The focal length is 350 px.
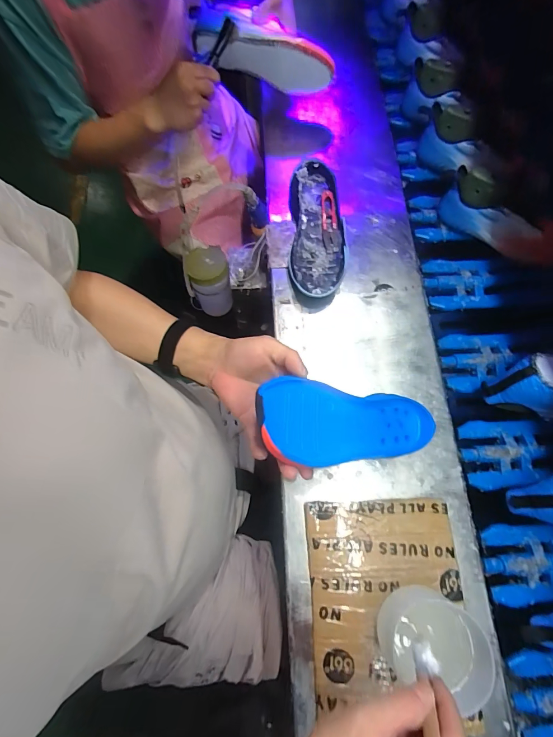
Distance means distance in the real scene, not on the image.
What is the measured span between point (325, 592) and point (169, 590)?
0.182 meters

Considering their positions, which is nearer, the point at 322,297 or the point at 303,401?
the point at 303,401

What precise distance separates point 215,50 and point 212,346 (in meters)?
0.507

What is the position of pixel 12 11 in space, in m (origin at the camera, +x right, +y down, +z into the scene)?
(-0.374, -0.506, 0.493)

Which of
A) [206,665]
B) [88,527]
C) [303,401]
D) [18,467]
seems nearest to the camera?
[18,467]

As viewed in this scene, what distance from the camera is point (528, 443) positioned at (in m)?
0.509

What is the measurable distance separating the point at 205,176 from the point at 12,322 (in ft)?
2.262

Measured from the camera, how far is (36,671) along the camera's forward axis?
0.221 m

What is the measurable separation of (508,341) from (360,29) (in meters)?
0.898

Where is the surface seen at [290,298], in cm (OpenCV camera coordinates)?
(2.3, -11.1, 55.0)

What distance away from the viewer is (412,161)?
0.700 meters

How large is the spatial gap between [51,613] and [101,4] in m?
0.751

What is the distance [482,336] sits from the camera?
1.865 feet

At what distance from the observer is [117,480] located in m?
0.292

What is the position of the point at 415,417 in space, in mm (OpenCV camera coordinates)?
(180, 64, 453)

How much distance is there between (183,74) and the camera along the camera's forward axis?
1.741 feet

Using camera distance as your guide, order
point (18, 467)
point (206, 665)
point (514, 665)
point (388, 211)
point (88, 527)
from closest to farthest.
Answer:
point (18, 467) → point (88, 527) → point (514, 665) → point (206, 665) → point (388, 211)

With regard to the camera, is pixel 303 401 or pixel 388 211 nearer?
pixel 303 401

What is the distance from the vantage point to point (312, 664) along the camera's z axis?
40.0cm

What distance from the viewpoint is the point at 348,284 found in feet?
1.841

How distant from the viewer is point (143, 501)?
0.309m

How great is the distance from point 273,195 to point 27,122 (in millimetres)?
442

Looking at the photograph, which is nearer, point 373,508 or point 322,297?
point 373,508
